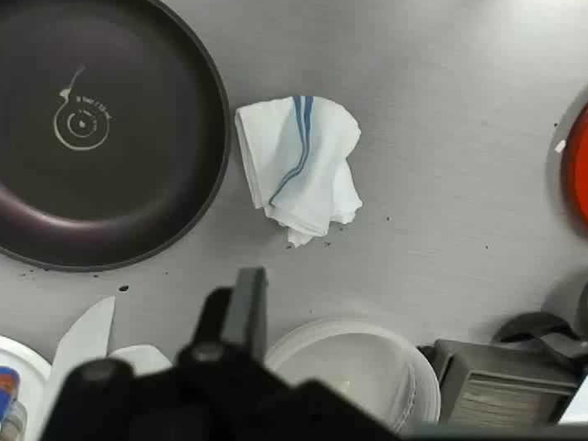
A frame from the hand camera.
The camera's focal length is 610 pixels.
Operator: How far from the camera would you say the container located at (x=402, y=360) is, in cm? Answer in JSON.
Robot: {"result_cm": 79.9}
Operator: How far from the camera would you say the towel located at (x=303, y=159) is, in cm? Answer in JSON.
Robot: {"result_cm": 69.9}
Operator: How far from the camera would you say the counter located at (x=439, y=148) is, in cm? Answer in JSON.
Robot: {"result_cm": 75.3}
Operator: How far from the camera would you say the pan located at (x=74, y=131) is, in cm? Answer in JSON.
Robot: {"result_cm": 66.4}
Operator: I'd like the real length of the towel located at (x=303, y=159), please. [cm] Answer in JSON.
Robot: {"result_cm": 16.7}
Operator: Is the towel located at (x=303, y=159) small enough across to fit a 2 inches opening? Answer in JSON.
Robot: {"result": false}
